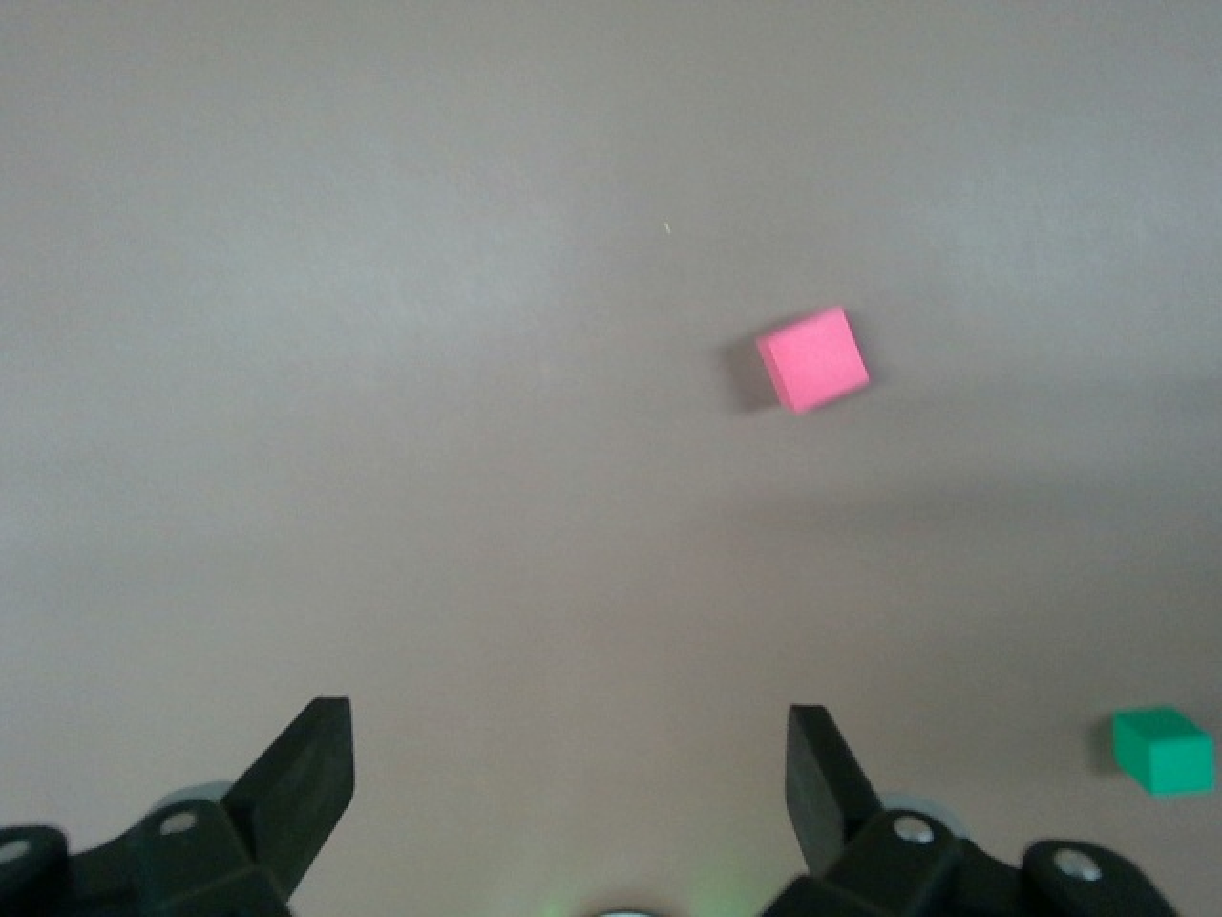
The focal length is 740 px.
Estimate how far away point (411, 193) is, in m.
0.596
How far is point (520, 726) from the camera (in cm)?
68.0
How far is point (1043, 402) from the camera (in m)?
0.603
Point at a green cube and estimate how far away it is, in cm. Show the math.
Pixel: (1159, 746)
Opposite edges: (1163, 707), (1163, 795)
Size in pixels = 795 − 707 = 88 px
Physical size ≈ 7.3 cm
Depth = focal length × physical size ÷ size in pixels = 740 × 7.3 ÷ 88 = 61.4 cm
